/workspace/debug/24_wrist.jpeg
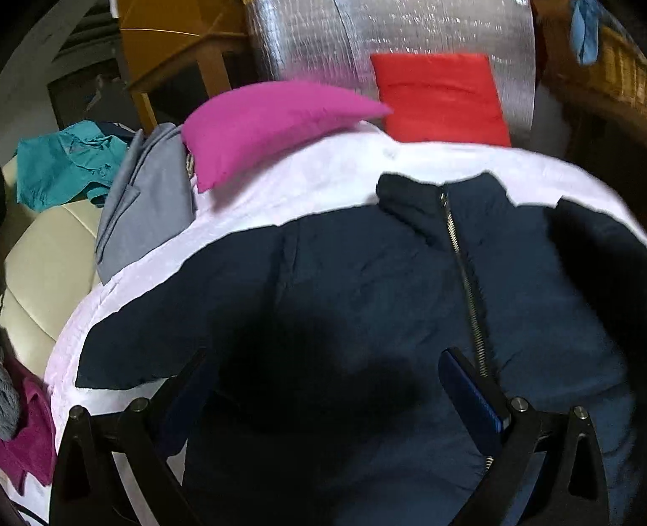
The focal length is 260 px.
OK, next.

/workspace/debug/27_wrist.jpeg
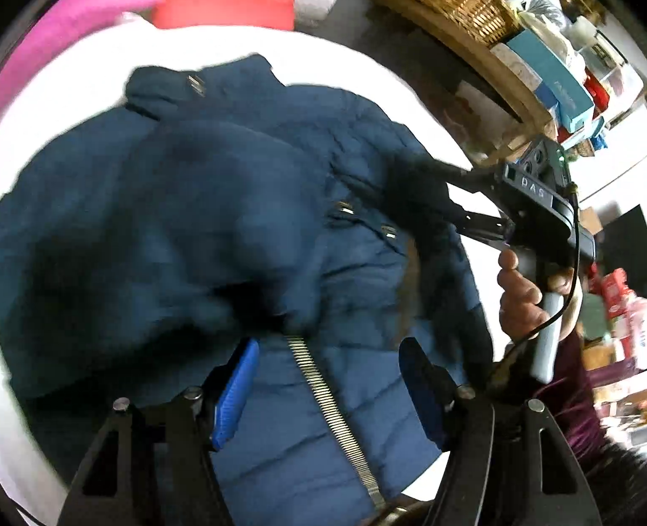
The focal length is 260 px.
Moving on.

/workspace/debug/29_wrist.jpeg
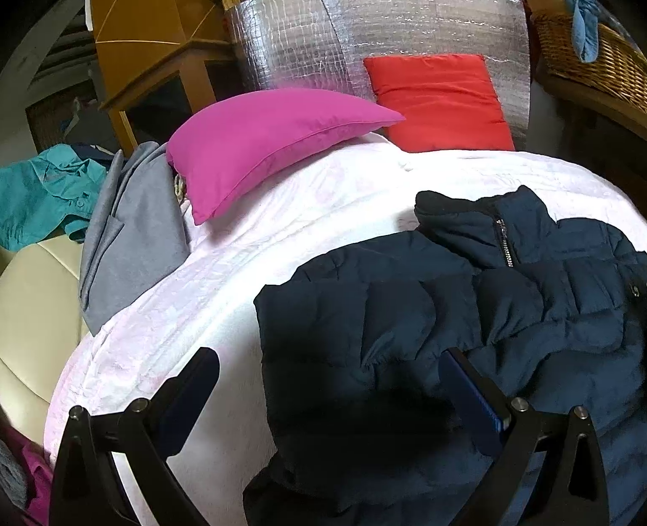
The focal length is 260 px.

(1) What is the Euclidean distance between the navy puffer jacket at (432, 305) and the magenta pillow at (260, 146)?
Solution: 0.301 m.
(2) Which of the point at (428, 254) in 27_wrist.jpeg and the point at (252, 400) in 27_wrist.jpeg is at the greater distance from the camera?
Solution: The point at (428, 254) in 27_wrist.jpeg.
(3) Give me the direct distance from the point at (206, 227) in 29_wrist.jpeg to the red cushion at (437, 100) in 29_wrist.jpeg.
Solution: 0.645 m.
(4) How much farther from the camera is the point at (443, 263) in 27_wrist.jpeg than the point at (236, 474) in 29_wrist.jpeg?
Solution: 0.092 m.
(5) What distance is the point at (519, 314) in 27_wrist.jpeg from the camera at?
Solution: 0.149 m.
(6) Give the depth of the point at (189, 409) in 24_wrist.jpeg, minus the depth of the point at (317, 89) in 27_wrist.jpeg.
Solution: -0.185 m.
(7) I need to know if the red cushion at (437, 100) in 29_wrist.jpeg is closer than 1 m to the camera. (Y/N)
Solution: Y.
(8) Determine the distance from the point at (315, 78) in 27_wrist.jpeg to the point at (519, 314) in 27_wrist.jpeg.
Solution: 0.421 m.
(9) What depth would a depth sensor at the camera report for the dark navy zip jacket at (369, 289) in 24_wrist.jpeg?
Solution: 0.224 m.
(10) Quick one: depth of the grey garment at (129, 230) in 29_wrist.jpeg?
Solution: 0.368 m.
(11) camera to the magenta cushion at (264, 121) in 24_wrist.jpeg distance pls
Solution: 0.384 m.
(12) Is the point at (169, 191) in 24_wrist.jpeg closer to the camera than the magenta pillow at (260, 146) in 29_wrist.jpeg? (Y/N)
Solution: N.
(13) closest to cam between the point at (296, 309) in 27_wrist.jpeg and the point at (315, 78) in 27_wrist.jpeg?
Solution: The point at (296, 309) in 27_wrist.jpeg.
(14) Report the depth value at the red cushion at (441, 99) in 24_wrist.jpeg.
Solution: 0.548 m.
